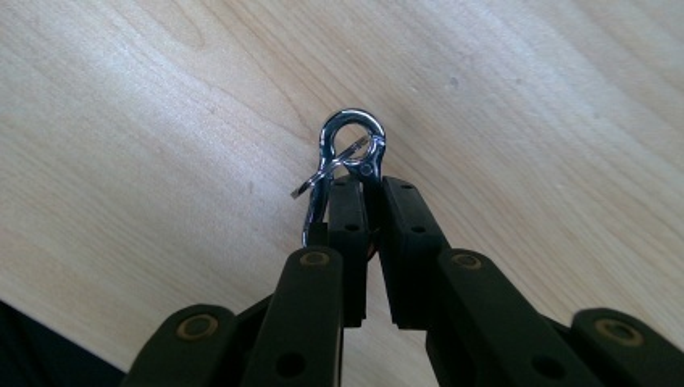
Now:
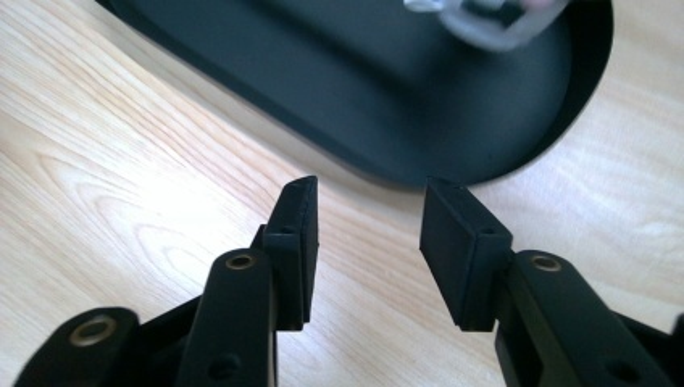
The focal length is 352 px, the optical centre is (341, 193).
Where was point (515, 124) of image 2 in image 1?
out of view
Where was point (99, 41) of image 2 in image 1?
out of view
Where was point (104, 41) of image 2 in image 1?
out of view
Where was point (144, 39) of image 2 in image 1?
out of view
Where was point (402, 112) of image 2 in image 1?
out of view
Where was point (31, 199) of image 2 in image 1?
out of view
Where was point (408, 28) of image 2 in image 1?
out of view
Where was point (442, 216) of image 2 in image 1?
on the gripper
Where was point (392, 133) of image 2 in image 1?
out of view
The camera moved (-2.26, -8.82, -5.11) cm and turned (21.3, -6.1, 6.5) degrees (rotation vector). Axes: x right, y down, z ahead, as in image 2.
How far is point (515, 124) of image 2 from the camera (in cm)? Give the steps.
Match in image 1: out of view, so can't triangulate
Estimated depth ≈ 18.1 cm
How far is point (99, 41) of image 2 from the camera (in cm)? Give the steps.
Match in image 1: out of view, so can't triangulate
Estimated depth ≈ 20.7 cm
